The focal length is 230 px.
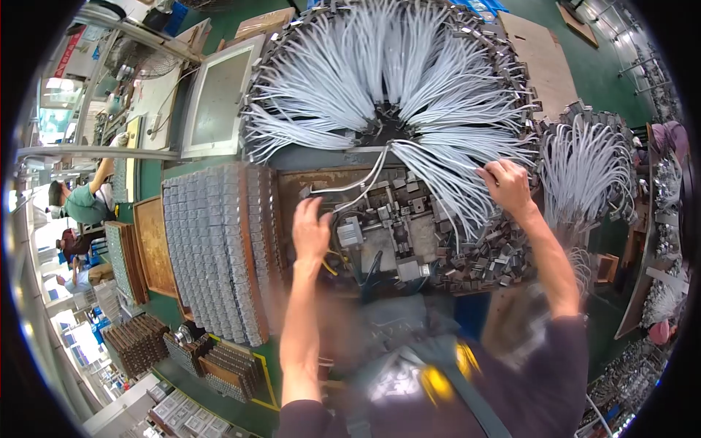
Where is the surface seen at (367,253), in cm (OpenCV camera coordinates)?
(3.2, 9.7, 58.5)

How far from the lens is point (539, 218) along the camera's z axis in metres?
0.328

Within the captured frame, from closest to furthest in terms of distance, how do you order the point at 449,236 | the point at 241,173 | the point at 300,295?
the point at 300,295 < the point at 241,173 < the point at 449,236

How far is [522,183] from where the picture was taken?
1.070 feet

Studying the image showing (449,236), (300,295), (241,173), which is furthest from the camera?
(449,236)

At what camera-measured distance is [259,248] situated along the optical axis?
55.3 cm

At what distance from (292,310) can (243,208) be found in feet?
0.898

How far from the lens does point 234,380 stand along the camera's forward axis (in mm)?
1390

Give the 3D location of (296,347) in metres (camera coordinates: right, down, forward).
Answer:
(-0.110, 0.242, 0.357)

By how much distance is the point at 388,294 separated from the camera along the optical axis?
634 millimetres

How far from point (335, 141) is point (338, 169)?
0.270ft

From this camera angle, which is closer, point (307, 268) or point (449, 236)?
point (307, 268)

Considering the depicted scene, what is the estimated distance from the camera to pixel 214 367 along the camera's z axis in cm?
141.1

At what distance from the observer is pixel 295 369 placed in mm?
317

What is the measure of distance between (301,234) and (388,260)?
25.0 cm

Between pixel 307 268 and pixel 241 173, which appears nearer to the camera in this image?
pixel 307 268

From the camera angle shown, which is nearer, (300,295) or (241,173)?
(300,295)

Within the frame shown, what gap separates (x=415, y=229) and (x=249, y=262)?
0.426 m

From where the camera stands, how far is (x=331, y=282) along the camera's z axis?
2.177 ft

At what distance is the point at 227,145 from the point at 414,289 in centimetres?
81.9

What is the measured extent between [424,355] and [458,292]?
1.239 ft

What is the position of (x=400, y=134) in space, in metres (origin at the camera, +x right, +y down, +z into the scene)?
(0.142, -0.260, 0.670)

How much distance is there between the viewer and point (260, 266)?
0.554 metres
